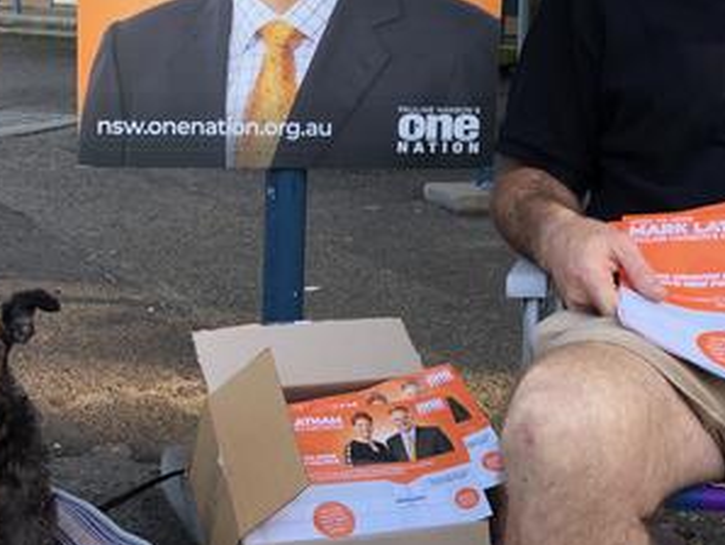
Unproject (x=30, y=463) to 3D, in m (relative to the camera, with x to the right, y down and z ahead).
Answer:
(-0.63, 0.36, 2.49)

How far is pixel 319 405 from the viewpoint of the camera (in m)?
2.73

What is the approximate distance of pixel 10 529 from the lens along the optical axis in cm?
245

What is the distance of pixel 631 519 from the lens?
1.76 m

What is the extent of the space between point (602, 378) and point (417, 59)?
4.39ft

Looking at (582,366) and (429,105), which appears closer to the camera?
(582,366)

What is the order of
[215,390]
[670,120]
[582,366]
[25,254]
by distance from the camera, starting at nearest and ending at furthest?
1. [582,366]
2. [670,120]
3. [215,390]
4. [25,254]

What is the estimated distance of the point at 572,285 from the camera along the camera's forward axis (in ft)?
6.95

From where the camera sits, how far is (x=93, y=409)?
3.81 metres

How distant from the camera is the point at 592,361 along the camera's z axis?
190 cm

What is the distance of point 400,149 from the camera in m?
3.03

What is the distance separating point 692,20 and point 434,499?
1074 millimetres

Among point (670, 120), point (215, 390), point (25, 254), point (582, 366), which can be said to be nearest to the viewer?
point (582, 366)

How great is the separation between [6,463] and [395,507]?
0.76 m

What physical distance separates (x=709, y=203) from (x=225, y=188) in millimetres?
5069

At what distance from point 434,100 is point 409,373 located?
0.66 m

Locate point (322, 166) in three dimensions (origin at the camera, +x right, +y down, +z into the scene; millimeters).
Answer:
(-95, -250, 3015)

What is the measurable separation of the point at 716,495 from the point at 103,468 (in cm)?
194

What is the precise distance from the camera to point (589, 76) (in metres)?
2.37

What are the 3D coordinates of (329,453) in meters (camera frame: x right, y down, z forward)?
(-0.07, 0.37, 2.67)

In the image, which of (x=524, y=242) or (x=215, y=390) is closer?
(x=524, y=242)

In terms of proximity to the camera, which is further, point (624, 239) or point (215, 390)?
point (215, 390)

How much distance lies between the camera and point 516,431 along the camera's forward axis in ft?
5.91
